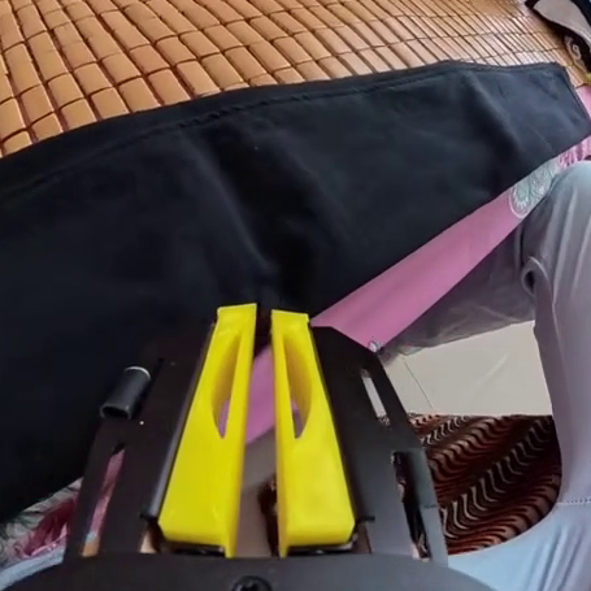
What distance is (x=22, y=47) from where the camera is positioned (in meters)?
0.24

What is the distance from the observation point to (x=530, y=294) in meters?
0.43

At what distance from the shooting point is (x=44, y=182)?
0.19 metres

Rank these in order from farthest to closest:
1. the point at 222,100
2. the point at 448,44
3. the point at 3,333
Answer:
the point at 448,44 > the point at 222,100 > the point at 3,333

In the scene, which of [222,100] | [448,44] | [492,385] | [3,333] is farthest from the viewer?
[492,385]

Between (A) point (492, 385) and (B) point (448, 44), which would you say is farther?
(A) point (492, 385)

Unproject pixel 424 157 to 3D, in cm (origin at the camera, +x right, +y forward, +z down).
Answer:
(10.9, 28.6, -11.5)

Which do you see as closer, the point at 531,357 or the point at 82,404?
the point at 82,404

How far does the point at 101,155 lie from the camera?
0.21 meters

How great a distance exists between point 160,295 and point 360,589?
0.18m

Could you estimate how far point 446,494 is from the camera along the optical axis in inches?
13.79

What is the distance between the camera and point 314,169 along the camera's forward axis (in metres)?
0.25

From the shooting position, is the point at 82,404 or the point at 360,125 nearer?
the point at 82,404

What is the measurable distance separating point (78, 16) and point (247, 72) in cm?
19.9

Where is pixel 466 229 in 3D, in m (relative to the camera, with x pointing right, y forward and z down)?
(0.158, 0.314, -0.061)

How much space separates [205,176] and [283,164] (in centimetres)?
5.5

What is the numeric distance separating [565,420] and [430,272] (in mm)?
193

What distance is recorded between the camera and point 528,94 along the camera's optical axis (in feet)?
1.22

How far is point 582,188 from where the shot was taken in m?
0.36

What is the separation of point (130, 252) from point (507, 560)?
0.32 metres

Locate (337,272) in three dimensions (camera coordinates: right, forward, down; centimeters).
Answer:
(2.7, 23.9, -1.5)

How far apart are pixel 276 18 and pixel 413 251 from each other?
0.28 metres

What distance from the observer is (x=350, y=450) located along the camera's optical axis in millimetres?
76
